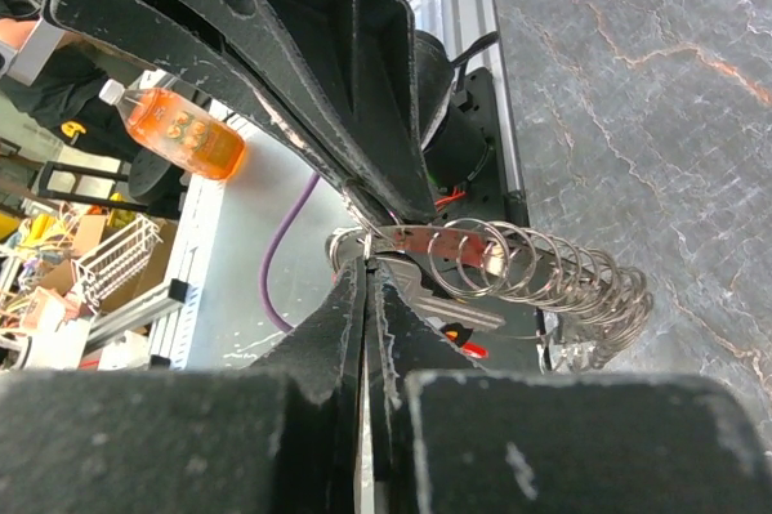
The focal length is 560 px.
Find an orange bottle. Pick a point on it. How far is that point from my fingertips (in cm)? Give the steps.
Where the fingertips would meet: at (366, 270), depth ≈ 15.0 cm
Orange bottle: at (175, 129), depth ≈ 75.3 cm
Ahead = object depth − fingertip depth = 75.3 − 15.0 = 60.3 cm
Right of the fingertips ≈ -26.4 cm
Down from the fingertips ≈ -12.3 cm
Total distance = √(ahead² + right² + down²) = √(60.3² + (-26.4)² + (-12.3)²) = 67.0 cm
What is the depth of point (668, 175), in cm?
35.8
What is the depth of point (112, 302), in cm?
267.5
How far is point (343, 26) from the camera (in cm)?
17.7
